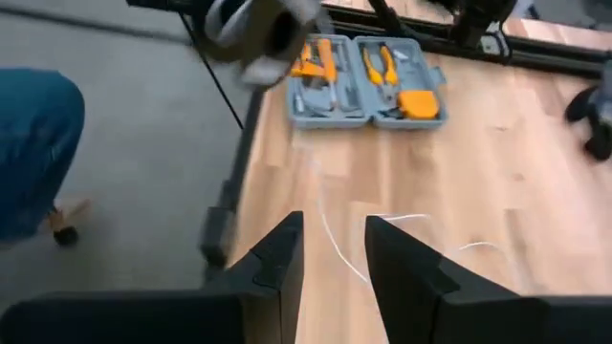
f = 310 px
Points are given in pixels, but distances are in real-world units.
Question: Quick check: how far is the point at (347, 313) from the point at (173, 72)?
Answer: 148.3 centimeters

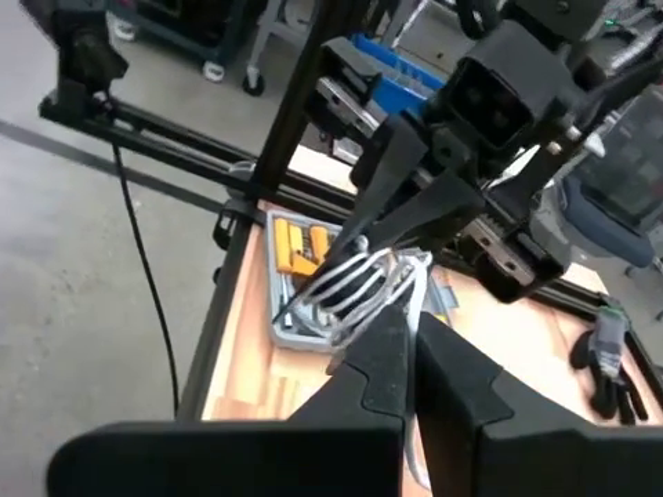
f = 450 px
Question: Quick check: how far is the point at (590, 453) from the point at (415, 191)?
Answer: 21.3 centimeters

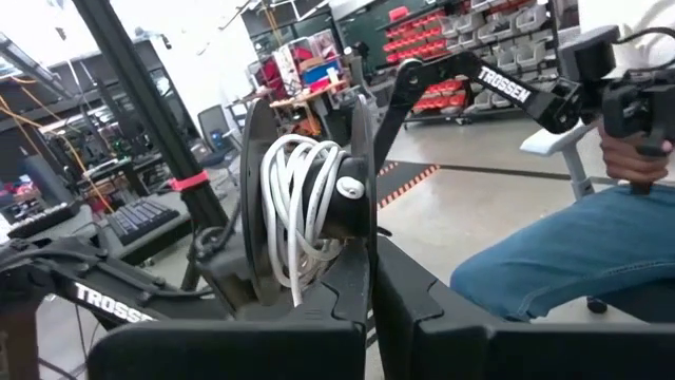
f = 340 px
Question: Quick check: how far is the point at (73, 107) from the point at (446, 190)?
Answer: 417.5 centimeters

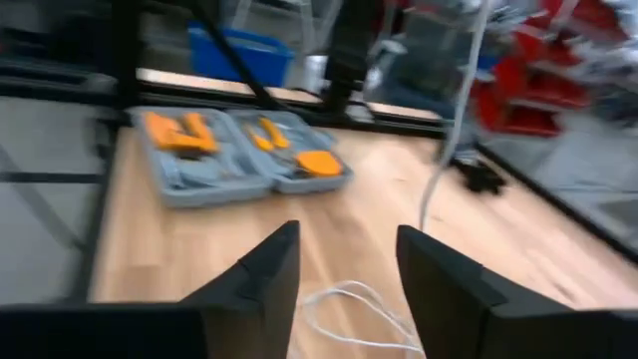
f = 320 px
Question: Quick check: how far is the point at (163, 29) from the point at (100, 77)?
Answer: 238.9 centimeters

